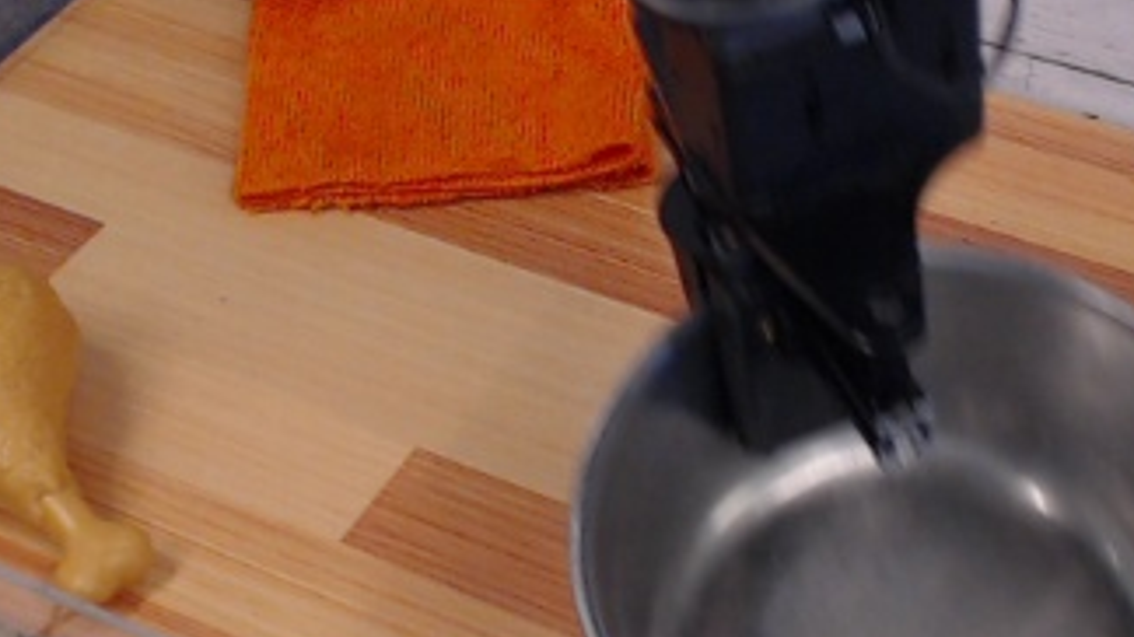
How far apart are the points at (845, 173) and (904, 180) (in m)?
0.010
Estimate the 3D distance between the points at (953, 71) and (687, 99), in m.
0.044
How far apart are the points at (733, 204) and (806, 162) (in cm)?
1.4
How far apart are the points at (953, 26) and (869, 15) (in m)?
0.017
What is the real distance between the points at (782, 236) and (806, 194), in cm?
1.0
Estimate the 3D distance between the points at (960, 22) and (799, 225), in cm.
4.2
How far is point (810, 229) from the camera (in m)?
0.348
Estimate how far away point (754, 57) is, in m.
0.333
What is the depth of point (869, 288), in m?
0.337
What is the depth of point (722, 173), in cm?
35.3
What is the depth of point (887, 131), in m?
0.355
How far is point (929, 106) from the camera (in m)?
0.355
